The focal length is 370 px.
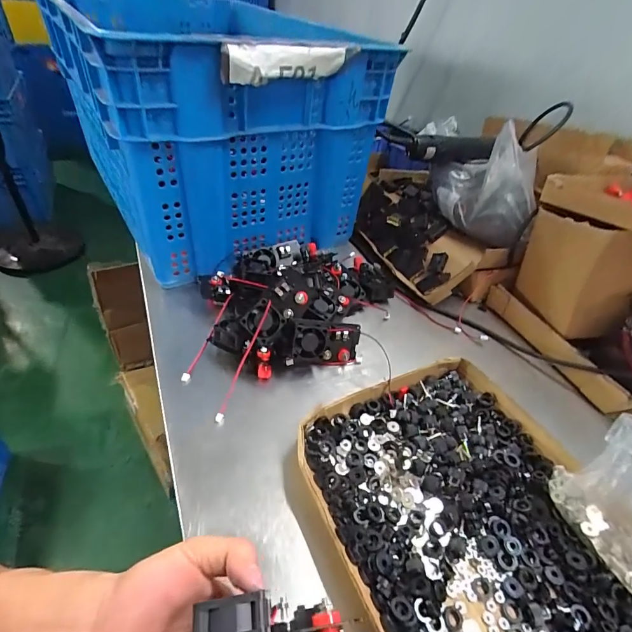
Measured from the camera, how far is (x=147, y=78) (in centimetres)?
37.5

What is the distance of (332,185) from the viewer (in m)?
0.580

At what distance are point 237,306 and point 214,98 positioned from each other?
0.243 m

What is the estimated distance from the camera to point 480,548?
12.82 inches

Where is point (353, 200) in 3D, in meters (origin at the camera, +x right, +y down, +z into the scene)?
(0.062, -0.191, 0.621)

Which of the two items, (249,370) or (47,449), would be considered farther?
(47,449)

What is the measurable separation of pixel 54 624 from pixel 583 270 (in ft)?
1.951

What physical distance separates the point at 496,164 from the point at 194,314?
47.6cm

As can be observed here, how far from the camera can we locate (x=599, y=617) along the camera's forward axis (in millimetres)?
293

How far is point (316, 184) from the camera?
0.567 metres

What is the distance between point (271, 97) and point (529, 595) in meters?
0.529

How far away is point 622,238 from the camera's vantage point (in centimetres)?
42.7

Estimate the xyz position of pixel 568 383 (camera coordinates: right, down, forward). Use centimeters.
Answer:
(31.9, 8.6, 47.3)

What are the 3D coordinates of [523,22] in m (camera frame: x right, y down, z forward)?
(0.486, -0.687, 0.878)

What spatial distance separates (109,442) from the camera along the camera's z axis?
118.2 centimetres

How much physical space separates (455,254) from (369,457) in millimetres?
371

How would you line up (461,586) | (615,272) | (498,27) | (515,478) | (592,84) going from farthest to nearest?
(592,84)
(498,27)
(615,272)
(515,478)
(461,586)

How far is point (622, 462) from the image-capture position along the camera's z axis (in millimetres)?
319

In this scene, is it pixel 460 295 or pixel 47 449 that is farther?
pixel 47 449

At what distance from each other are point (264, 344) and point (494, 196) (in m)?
0.393

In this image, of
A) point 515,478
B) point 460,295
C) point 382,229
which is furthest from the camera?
point 382,229

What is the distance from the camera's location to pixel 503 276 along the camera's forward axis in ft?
1.915

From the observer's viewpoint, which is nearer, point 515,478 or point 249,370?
point 515,478
